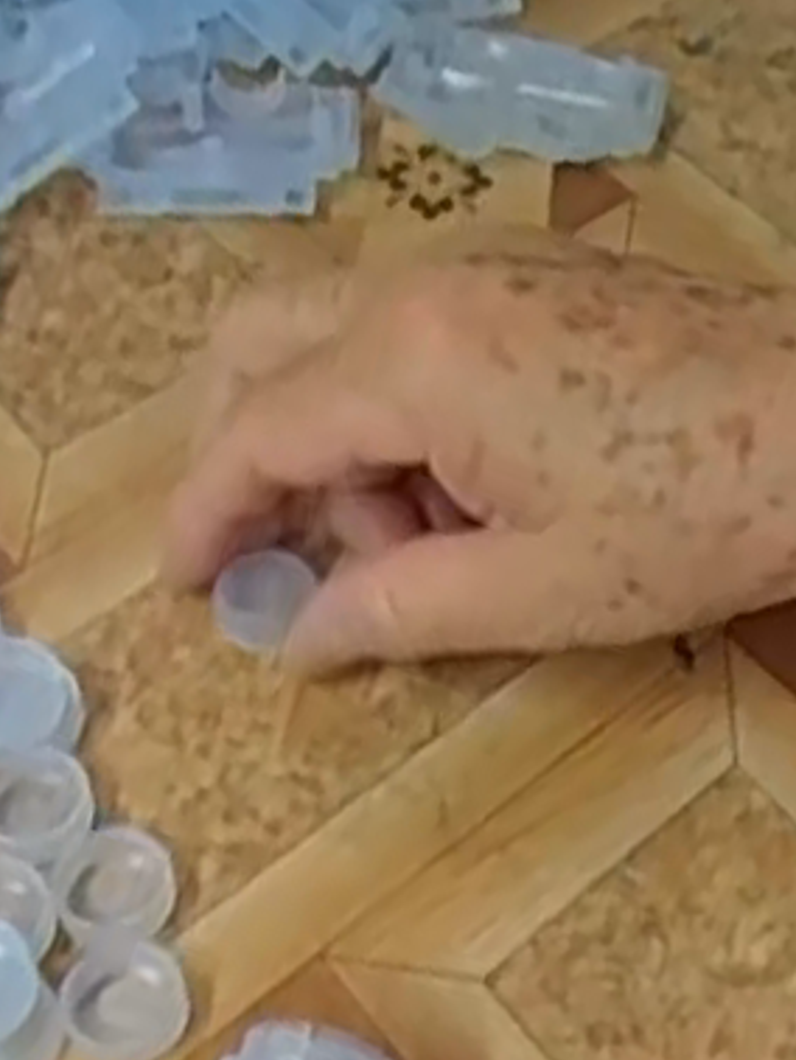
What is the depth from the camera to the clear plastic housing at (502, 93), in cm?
46.2
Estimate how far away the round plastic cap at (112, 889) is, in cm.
32.4
